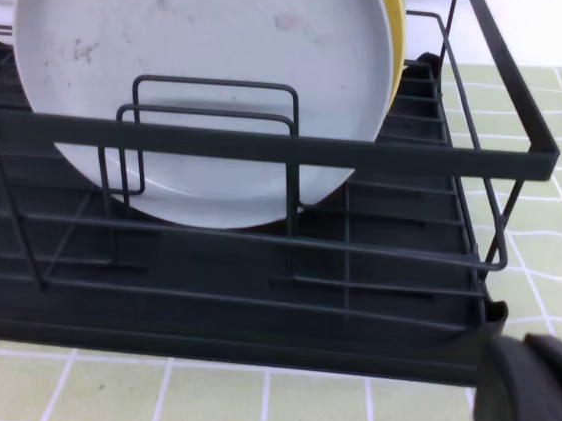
the spot at [506, 28] ↔ the white-grey plate at [205, 73] distance: 36.1 centimetres
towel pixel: not visible
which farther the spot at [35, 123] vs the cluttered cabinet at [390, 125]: cluttered cabinet not visible
farther item, the spot at [192, 116] vs the spot at [265, 368]: the spot at [192, 116]
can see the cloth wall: false
viewer distance to the spot at [1, 253]: 32.2 centimetres
